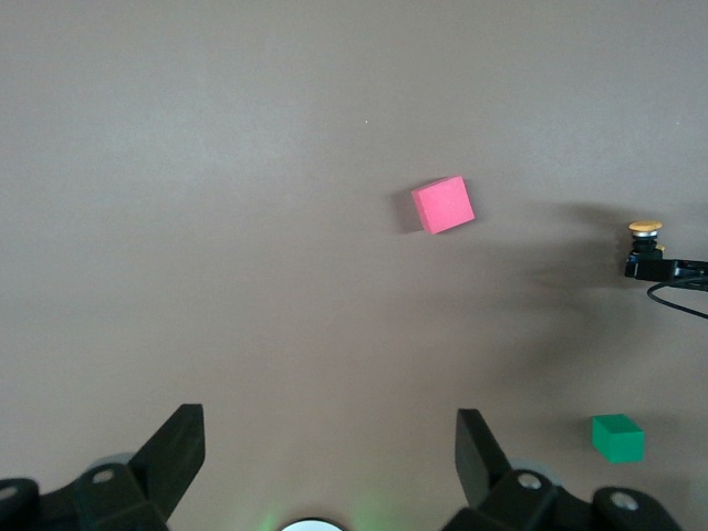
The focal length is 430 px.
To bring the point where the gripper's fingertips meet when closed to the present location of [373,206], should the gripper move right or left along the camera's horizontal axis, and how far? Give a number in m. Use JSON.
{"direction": "right", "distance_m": 0.033}

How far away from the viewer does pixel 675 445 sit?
0.69m

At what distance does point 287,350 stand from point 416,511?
351mm

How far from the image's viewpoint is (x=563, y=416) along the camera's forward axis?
0.68 m

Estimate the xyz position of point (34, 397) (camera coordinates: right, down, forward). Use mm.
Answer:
(-501, 198, 660)

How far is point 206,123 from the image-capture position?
0.59m

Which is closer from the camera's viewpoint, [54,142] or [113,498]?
[113,498]

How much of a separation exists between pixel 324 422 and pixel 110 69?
1.938 feet

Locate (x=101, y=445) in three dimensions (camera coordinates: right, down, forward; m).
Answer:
(-0.408, 0.279, 0.676)

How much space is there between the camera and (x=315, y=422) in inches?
26.51

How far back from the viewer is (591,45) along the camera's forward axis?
573mm

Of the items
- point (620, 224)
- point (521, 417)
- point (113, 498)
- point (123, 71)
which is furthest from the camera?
point (521, 417)

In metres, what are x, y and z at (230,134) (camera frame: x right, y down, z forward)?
(-0.175, -0.187, 0.589)

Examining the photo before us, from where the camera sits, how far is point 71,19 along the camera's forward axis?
0.56m

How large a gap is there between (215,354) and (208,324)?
0.157ft

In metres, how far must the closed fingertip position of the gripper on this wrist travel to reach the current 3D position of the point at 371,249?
0.47

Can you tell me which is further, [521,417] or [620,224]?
[521,417]

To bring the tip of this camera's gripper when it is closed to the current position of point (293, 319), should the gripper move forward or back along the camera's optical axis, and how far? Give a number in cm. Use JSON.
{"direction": "forward", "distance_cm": 47.6}

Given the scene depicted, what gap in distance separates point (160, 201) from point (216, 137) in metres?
0.12

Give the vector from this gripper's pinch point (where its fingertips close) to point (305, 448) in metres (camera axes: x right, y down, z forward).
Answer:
(-0.072, 0.222, 0.518)

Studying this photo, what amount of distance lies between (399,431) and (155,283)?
0.44m

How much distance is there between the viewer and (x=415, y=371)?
65.9 centimetres

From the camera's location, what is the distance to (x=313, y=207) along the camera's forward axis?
610 millimetres

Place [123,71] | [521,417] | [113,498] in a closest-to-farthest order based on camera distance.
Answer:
1. [113,498]
2. [123,71]
3. [521,417]

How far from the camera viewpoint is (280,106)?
1.913 feet

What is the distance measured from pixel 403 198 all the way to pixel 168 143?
0.34m
